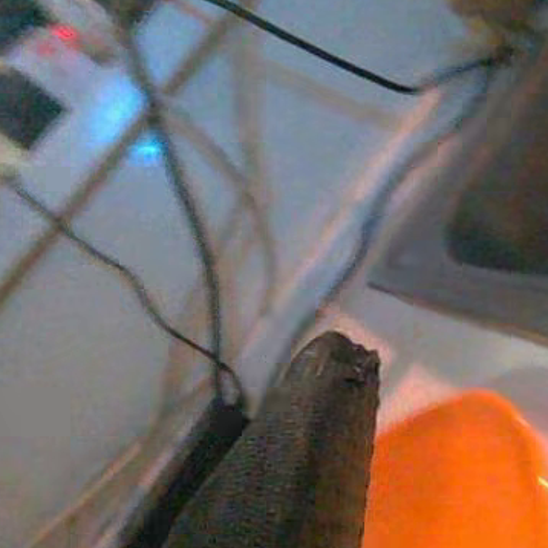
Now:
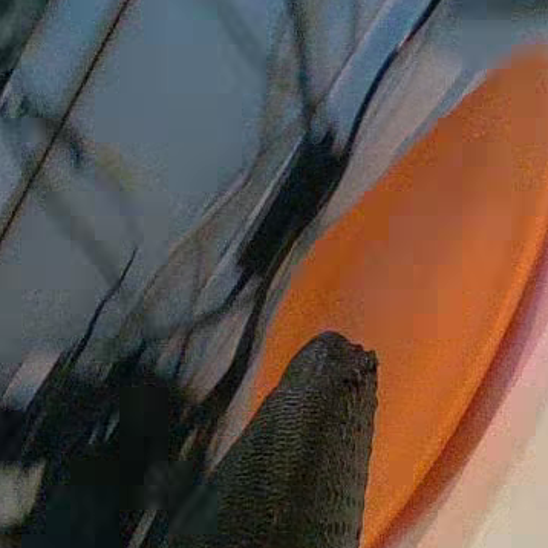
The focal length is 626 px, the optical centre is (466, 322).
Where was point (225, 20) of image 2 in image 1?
[134, 286]
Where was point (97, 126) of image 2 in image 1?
out of view
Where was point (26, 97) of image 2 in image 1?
out of view
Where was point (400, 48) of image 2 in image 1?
[319, 308]
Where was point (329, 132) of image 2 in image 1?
[241, 395]
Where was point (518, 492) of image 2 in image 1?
out of view
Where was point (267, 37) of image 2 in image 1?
[178, 301]
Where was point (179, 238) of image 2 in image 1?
[49, 520]
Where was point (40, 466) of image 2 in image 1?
out of view
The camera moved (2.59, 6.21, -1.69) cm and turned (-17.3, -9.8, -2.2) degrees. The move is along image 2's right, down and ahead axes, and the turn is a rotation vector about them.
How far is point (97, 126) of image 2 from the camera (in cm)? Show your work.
Same point in image 1: out of view, so can't triangulate
Depth ≈ 50.7 cm
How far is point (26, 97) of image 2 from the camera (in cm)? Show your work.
Same point in image 1: out of view, so can't triangulate
Depth ≈ 47.9 cm
